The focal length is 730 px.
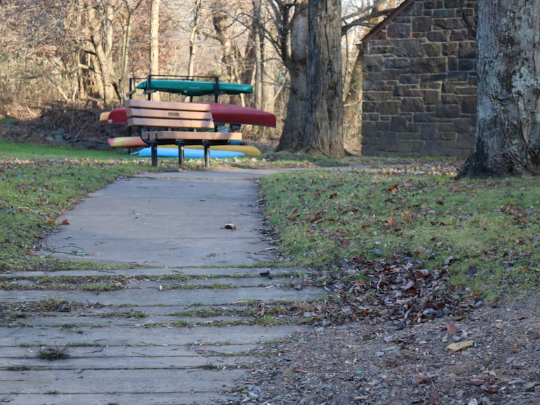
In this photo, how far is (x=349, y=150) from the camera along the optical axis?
25.2 metres

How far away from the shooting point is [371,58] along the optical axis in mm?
19098

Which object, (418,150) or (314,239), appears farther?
(418,150)

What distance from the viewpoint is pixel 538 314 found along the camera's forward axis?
4.55 meters

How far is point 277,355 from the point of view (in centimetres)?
468

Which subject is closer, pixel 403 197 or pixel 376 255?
pixel 376 255

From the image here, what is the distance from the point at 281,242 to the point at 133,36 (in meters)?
27.7

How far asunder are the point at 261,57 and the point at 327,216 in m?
21.5

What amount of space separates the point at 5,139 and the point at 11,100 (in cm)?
371

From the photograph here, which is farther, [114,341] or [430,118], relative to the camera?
[430,118]

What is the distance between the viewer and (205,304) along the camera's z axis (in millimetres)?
5565

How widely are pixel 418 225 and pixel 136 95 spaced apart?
76.9ft

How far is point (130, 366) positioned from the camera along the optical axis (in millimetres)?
4509

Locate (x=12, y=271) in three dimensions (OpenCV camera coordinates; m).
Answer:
(-2.20, 0.59, 6.16)

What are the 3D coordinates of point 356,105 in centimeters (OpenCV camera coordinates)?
(350, -392, 2951)

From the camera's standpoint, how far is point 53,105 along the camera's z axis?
85.5 ft

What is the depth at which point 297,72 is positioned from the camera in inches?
769

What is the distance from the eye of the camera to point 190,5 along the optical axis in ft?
79.8

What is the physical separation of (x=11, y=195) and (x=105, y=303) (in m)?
4.18

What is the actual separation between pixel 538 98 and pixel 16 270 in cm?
594

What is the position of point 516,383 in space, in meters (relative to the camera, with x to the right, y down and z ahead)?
(1.23, 0.91, 3.68)

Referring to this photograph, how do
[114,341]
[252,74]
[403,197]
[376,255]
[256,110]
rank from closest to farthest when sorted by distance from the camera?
1. [114,341]
2. [376,255]
3. [403,197]
4. [256,110]
5. [252,74]

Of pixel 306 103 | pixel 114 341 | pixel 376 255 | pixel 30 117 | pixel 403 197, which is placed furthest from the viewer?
pixel 30 117
